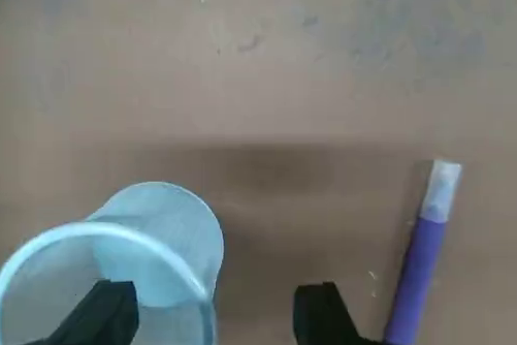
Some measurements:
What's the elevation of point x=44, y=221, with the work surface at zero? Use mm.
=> It's 0 millimetres up.
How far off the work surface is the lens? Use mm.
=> It's 237 millimetres up.
